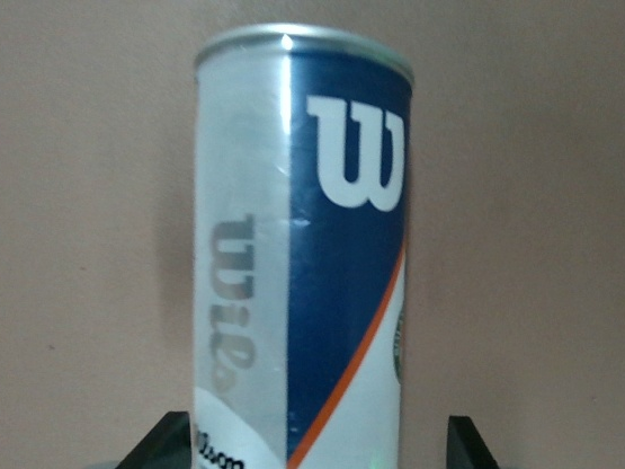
The can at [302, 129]: offset from the fingertips, in the hand frame?
(A) left: 0.2 cm / up: 10.6 cm / back: 3.4 cm (B) left: 0.2 cm / down: 10.6 cm / back: 3.4 cm
=> (A) left: 0.2 cm / up: 10.6 cm / back: 3.4 cm
